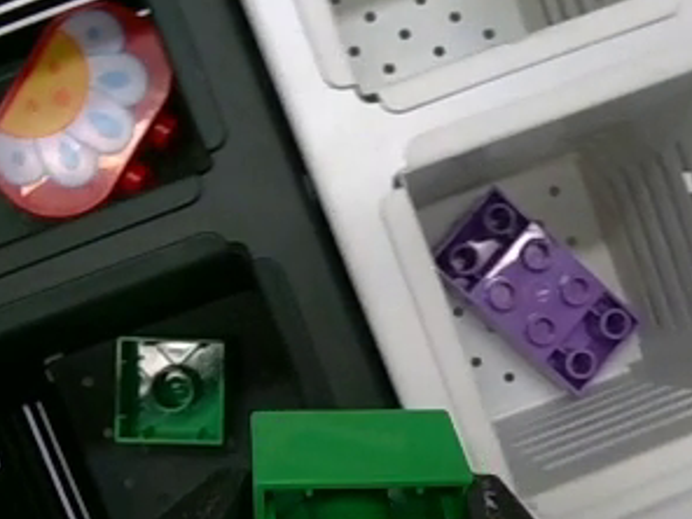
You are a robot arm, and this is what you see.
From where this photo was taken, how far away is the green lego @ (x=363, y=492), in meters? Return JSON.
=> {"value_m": 0.135}
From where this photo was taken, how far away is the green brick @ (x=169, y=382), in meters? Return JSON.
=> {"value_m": 0.276}
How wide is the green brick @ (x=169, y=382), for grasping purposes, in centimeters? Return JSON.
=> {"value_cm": 3.2}
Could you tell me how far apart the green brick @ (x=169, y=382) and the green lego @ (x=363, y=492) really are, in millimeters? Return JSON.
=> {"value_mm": 155}
